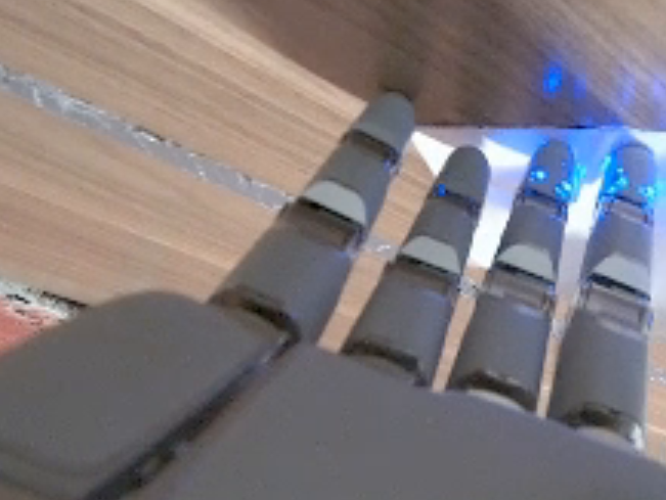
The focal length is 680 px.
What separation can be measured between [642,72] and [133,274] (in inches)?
12.67

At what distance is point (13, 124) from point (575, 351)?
0.729ft

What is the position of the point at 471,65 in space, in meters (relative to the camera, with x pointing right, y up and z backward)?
(0.034, 0.042, -0.167)

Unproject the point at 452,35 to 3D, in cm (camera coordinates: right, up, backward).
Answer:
(2.8, 4.7, -16.0)

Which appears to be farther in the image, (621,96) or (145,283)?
(145,283)

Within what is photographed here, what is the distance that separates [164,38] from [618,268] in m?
0.13

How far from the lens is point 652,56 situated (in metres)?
0.14

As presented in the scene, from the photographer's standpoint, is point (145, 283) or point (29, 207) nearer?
point (29, 207)

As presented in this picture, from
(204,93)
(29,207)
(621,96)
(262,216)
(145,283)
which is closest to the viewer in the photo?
(621,96)

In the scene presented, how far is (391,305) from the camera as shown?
127 mm

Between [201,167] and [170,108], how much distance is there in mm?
36

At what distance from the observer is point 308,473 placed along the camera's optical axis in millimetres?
69

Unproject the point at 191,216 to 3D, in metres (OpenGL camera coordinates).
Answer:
(-0.053, 0.013, -0.313)

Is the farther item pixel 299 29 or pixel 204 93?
pixel 204 93

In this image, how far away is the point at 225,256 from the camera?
0.35 metres

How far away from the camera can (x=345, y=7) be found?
164 mm

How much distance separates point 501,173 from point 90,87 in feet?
0.42

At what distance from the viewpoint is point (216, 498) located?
0.07 metres

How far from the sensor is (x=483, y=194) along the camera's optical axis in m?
0.17

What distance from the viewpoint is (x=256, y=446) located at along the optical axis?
0.234 ft

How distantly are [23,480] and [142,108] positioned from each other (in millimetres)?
183

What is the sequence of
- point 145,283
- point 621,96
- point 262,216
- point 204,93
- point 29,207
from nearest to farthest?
1. point 621,96
2. point 204,93
3. point 262,216
4. point 29,207
5. point 145,283

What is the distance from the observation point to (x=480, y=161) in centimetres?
17.9
